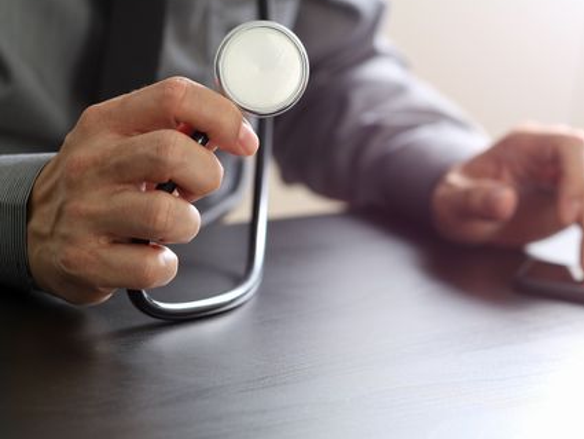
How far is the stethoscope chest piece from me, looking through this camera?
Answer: Around 24.1 in.
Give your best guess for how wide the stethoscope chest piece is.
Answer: Around 1.8 in.
